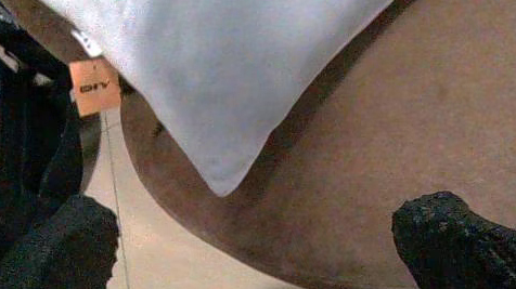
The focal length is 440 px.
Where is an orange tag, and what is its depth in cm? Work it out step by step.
Pixel: (95, 88)
Endpoints: (91, 60), (99, 113)
Size in the image = √((99 − 91)² + (113 − 60)²) = 54 px
Physical size ≈ 4.8 cm
Depth = focal length × physical size ÷ size in the image = 440 × 4.8 ÷ 54 = 39.1 cm
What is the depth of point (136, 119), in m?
0.550
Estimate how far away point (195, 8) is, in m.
0.308
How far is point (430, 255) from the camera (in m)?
0.091
